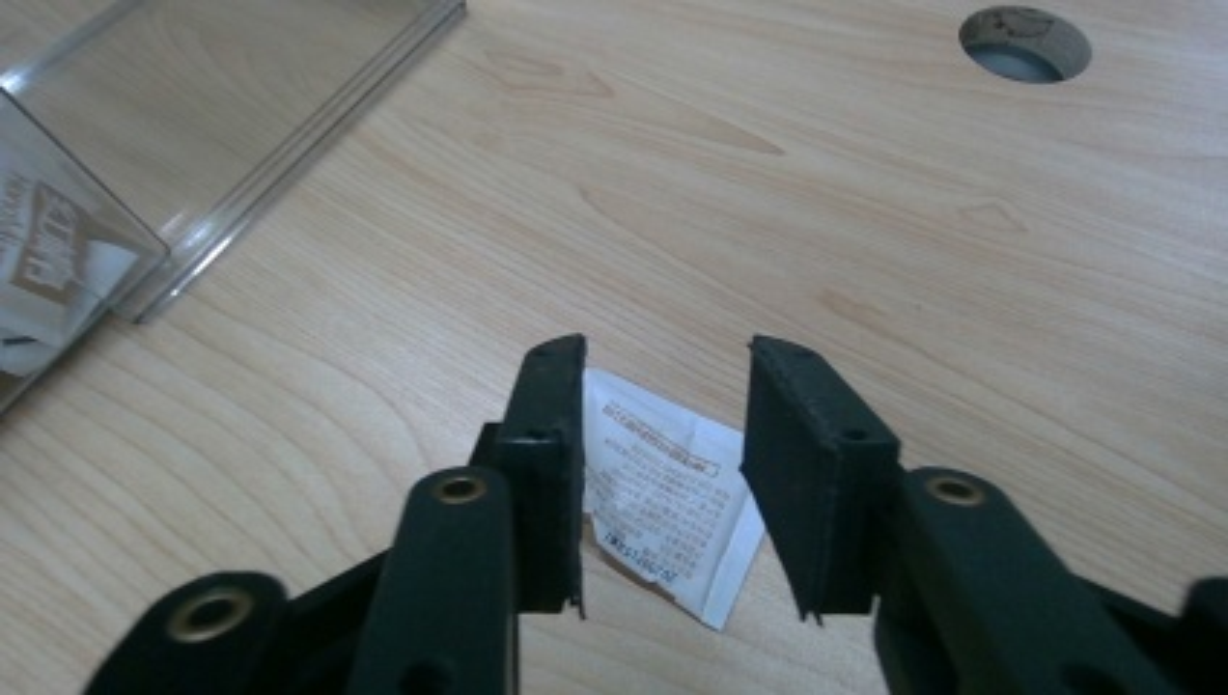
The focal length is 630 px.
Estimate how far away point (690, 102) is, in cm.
24.5
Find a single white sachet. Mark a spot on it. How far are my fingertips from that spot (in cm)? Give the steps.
Where the fingertips would meet: pixel (662, 383), depth ≈ 11.2 cm
Single white sachet: pixel (667, 511), depth ≈ 16.7 cm
Ahead = object depth − fingertip depth = 16.7 − 11.2 = 5.5 cm
Right of the fingertips ≈ 0.6 cm
Down from the fingertips ≈ 3.7 cm
Distance = √(ahead² + right² + down²) = √(5.5² + 0.6² + 3.7²) = 6.7 cm
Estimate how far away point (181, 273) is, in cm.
21.2
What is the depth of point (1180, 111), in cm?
23.0
